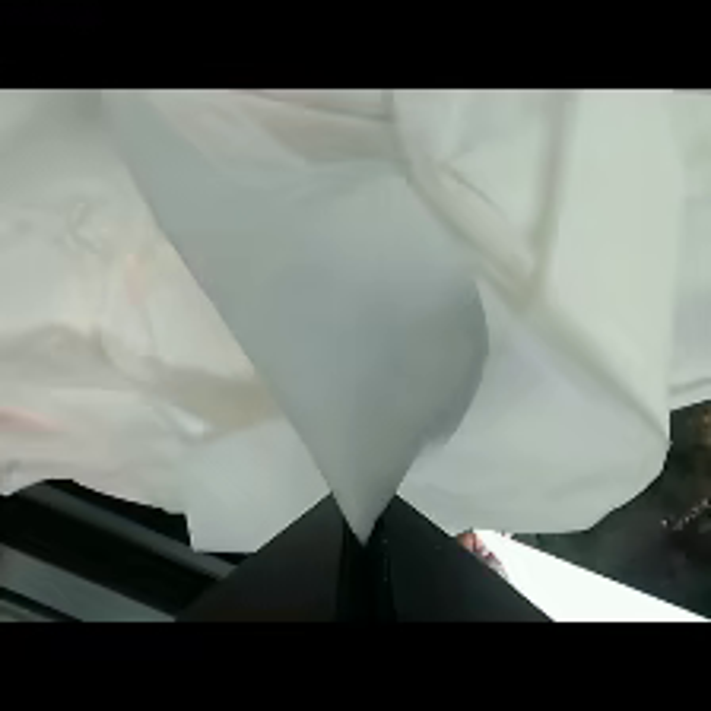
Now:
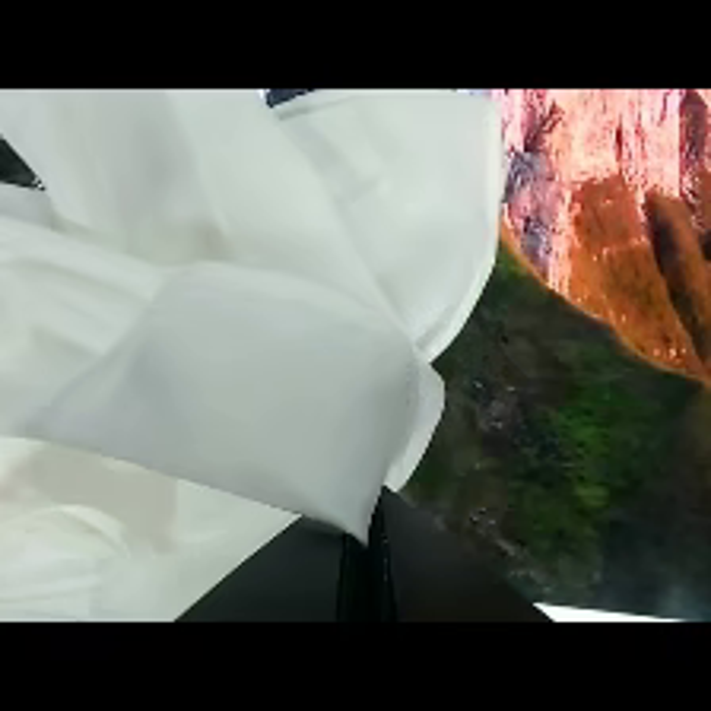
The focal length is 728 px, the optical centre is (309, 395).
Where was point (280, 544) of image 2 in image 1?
on the gripper
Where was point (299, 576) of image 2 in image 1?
on the gripper
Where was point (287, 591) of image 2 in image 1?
on the gripper
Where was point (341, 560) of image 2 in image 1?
on the gripper
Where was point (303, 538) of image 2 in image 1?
on the gripper
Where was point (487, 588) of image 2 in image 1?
on the gripper
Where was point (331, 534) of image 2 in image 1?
on the gripper
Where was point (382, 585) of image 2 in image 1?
on the gripper
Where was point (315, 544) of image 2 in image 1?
on the gripper
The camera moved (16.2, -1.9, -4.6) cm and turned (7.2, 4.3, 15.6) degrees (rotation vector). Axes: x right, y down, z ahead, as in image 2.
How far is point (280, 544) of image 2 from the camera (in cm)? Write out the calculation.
In image 1: it moves with the camera, so can't triangulate
Depth by eye ≈ 13.2 cm
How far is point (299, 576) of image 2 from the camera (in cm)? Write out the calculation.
In image 1: it moves with the camera, so can't triangulate
Depth by eye ≈ 11.8 cm
